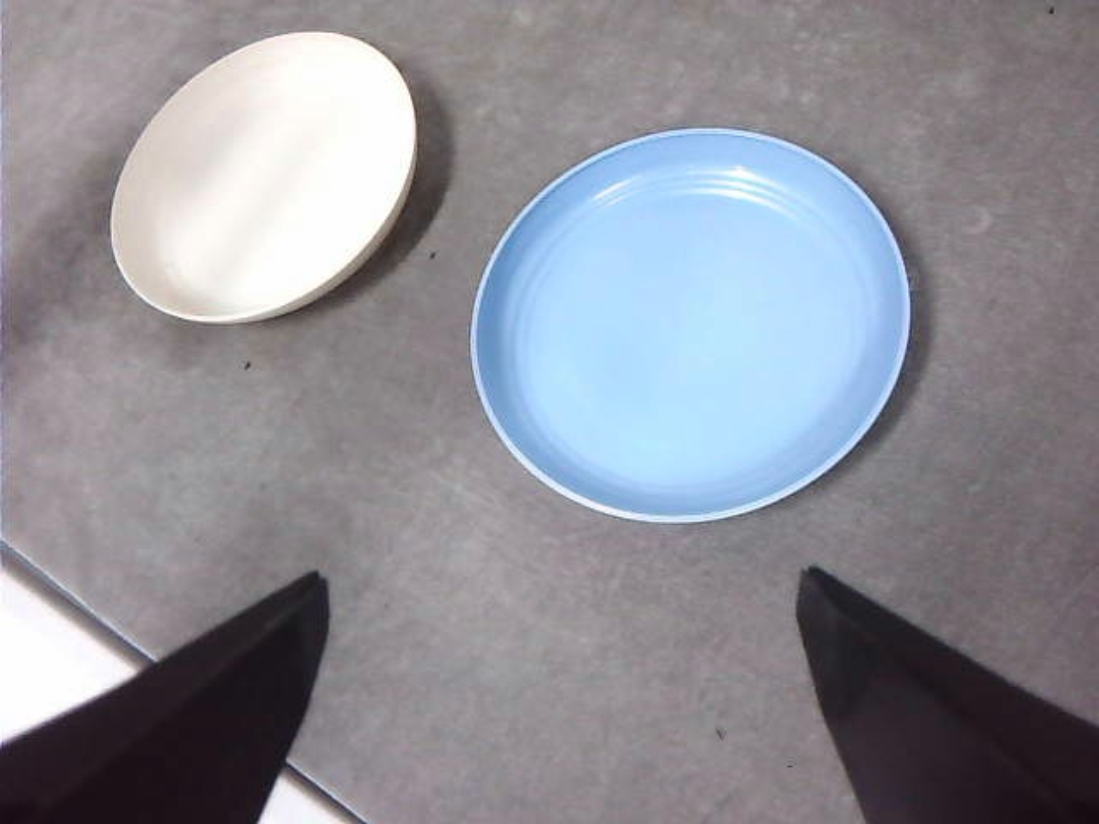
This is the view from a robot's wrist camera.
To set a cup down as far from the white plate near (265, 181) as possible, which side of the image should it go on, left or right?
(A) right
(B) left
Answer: A
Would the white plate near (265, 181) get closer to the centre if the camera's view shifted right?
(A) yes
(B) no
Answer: B
